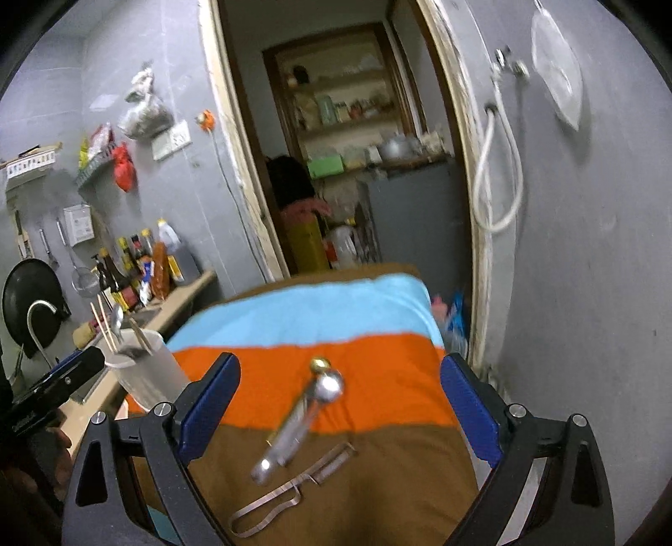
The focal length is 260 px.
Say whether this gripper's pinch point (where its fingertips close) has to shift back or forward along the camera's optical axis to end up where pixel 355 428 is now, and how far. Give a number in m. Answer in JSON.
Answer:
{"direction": "forward", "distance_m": 0.122}

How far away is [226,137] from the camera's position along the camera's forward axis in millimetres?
662

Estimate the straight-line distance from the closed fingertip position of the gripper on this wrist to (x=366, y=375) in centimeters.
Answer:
20.9

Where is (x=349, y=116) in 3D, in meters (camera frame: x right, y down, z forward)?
(0.091, -1.285, 1.696)

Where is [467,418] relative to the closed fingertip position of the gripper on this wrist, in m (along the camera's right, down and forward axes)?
(0.047, 0.014, -0.052)

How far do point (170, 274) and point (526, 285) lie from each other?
1232 millimetres

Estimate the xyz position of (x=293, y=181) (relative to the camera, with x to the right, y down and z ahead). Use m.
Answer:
(-0.318, -0.731, 1.734)

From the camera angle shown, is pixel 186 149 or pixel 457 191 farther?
pixel 457 191

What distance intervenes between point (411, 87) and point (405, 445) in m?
1.972

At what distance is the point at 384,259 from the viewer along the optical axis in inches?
47.85

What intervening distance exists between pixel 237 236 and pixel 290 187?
107.0 centimetres

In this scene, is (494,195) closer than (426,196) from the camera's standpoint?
Yes

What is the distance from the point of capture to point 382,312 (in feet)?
1.370

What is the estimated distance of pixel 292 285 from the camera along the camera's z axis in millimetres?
547

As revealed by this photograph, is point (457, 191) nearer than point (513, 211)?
No

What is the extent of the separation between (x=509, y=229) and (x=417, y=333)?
0.623m

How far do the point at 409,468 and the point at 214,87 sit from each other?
99.9cm

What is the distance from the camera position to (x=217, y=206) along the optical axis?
0.769 meters

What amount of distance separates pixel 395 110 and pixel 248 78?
120.4 centimetres

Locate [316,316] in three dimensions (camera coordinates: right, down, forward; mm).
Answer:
(-36, 57, 441)

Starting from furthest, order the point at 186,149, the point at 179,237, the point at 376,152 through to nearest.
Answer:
the point at 376,152, the point at 179,237, the point at 186,149

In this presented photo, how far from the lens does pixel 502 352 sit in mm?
952

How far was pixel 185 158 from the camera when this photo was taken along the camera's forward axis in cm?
68.7

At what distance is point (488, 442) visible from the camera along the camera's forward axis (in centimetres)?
6.0

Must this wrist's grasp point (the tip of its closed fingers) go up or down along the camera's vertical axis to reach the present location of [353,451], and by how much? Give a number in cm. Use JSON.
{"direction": "down", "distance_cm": 13.4}

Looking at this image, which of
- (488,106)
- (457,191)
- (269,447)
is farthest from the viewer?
(457,191)

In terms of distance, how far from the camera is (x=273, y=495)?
0.181 meters
